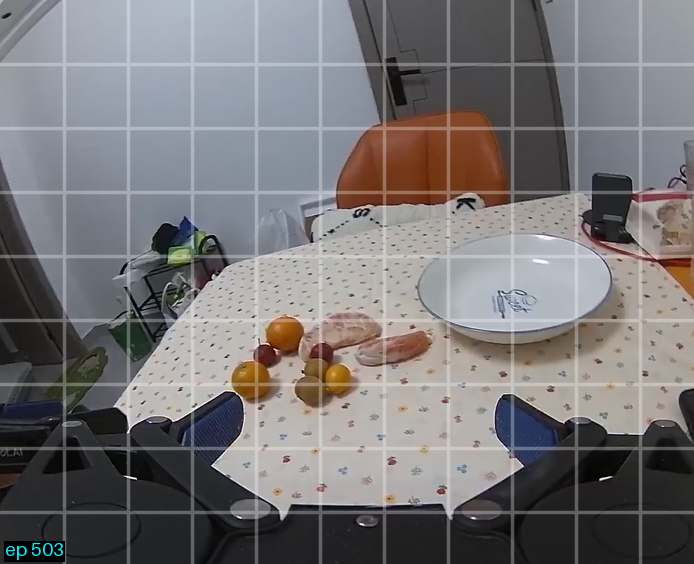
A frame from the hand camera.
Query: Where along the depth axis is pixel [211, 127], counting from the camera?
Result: Around 72.2 inches.
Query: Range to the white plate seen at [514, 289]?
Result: Around 16.3 inches.
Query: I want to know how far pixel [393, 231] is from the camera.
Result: Around 27.3 inches.
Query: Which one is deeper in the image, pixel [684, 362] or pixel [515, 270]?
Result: Pixel [515, 270].
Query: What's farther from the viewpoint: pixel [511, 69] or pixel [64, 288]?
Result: Pixel [64, 288].
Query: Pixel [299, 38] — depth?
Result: Around 62.8 inches.
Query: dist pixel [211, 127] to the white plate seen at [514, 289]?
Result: Around 73.1 inches.
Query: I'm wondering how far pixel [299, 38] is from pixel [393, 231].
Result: Around 56.2 inches.
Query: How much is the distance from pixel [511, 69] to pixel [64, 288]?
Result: Around 122.0 inches.
